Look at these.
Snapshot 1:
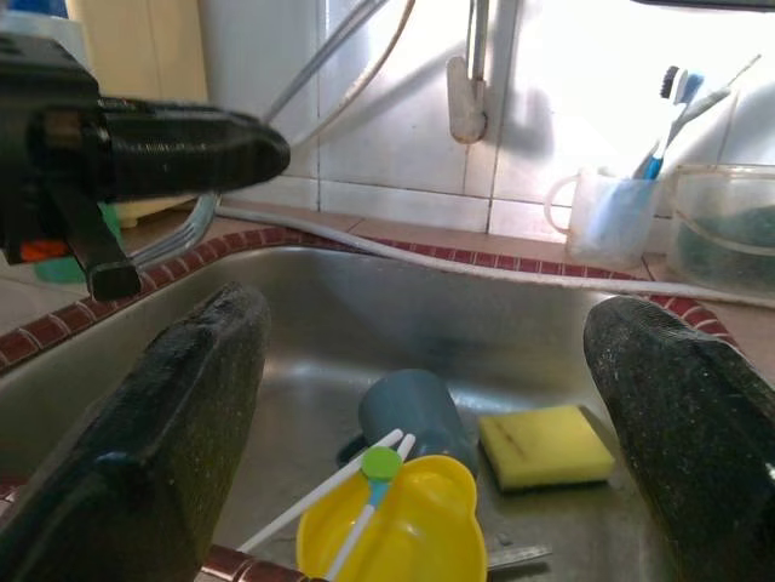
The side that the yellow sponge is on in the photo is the right.
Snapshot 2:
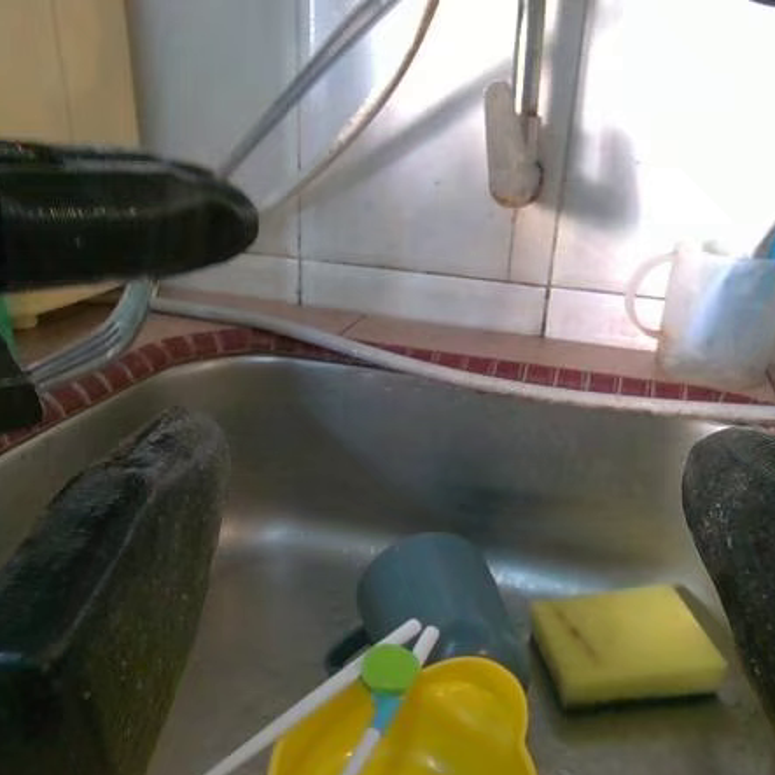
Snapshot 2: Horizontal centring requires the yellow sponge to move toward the left.
